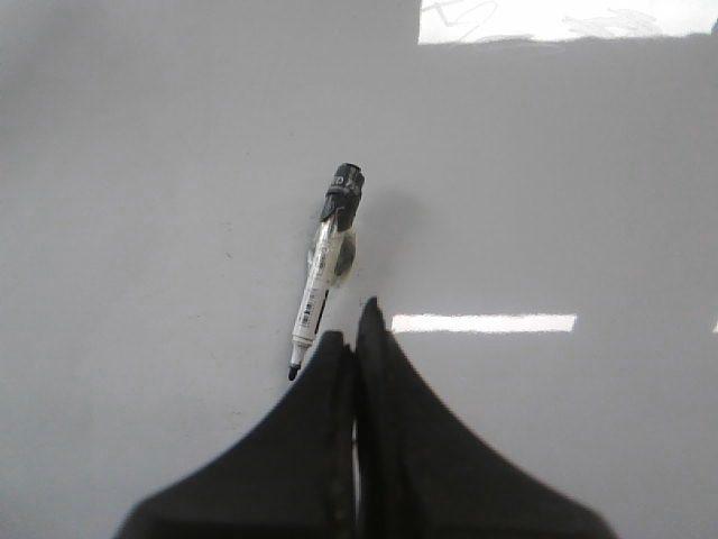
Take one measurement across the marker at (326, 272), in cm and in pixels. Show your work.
Real size ~ 2.5 cm
Opposite edges: (306, 268), (344, 277)
Size in pixels = sqrt((344 - 306)**2 + (277 - 268)**2) = 39 px
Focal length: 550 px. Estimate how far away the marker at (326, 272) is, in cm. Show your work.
Distance = focal length * real size / size in pixels = 550 * 2.5 / 39 = 35.3 cm
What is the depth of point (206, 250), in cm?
36.7
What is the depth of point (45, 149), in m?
0.382
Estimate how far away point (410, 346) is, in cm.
35.3
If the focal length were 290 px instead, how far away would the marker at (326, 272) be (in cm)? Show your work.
Distance = focal length * real size / size in pixels = 290 * 2.5 / 39 = 18.6 cm
